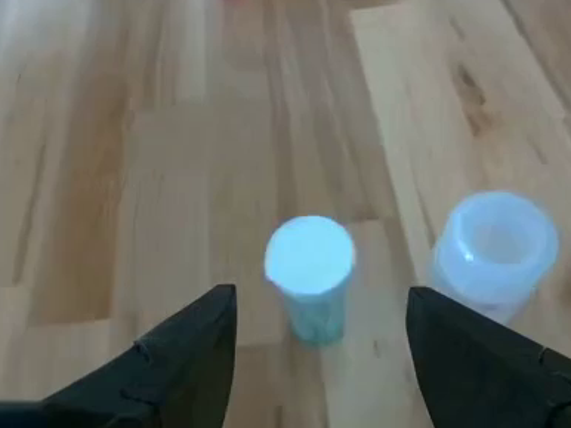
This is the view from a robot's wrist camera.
Suppose you drive the end effector forward by 1.7 centimetres. Would you still come up short of the small teal bottle? Write 1 for yes and 0 for no. 1
